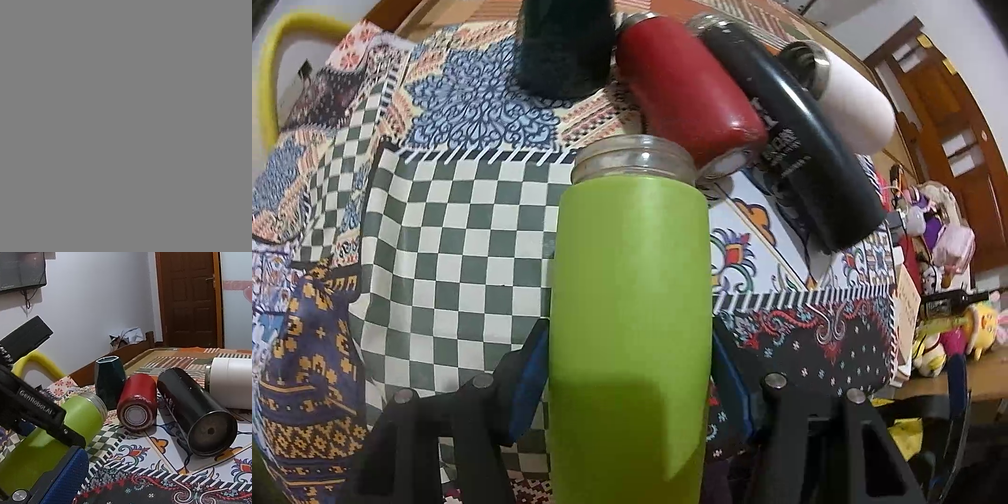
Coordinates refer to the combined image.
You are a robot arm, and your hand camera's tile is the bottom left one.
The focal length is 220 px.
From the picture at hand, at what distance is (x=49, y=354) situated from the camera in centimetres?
152.5

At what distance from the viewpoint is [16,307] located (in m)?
1.24

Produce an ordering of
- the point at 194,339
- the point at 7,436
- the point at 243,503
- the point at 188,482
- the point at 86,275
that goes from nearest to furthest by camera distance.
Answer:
the point at 243,503 → the point at 188,482 → the point at 7,436 → the point at 86,275 → the point at 194,339

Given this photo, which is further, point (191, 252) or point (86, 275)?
point (191, 252)

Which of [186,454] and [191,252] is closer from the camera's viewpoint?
[186,454]

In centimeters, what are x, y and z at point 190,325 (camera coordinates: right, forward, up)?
(82.3, 272.2, 70.2)

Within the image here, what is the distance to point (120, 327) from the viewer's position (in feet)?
7.55

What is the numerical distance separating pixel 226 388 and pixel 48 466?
0.838 feet

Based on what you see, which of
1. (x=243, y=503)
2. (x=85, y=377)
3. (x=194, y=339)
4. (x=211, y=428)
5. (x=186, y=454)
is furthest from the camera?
(x=194, y=339)

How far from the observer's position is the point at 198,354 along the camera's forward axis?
1276 millimetres

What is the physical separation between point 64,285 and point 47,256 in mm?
282

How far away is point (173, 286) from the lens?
2654 mm

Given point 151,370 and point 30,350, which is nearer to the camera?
point 30,350

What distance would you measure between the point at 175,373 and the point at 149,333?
1252 millimetres

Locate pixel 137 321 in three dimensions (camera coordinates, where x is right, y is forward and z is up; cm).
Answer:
(12.2, 259.0, 67.5)

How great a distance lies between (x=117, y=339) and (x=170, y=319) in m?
1.12

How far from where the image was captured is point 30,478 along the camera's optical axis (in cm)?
17.9

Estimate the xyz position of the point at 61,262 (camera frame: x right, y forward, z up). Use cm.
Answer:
(-55.0, 149.7, 89.3)

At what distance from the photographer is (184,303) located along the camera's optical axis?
2.66 meters

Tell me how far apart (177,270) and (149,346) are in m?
1.57

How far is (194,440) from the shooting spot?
225mm

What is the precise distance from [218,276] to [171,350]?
3.367 feet

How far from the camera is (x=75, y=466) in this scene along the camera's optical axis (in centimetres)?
10.2
